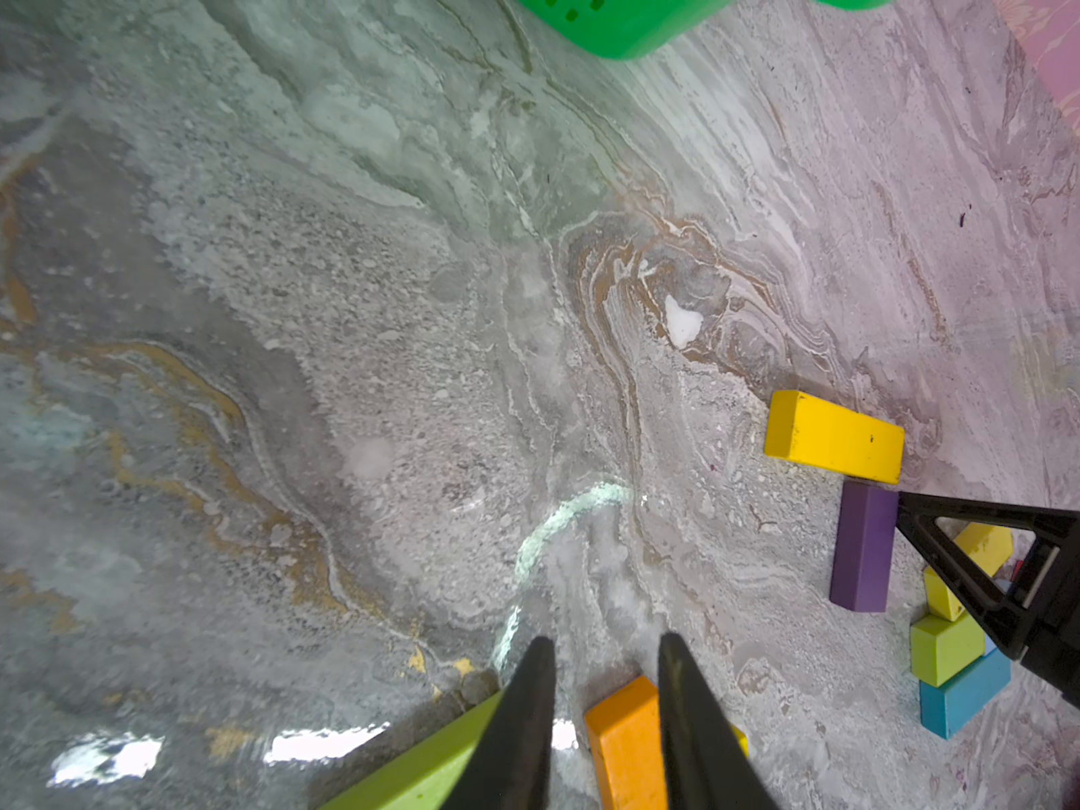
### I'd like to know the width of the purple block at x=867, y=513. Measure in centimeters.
approximately 3 cm

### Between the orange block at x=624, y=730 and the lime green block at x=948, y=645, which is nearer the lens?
the orange block

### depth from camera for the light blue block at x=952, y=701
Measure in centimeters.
approximately 28 cm

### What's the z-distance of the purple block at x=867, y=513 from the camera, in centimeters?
approximately 23 cm

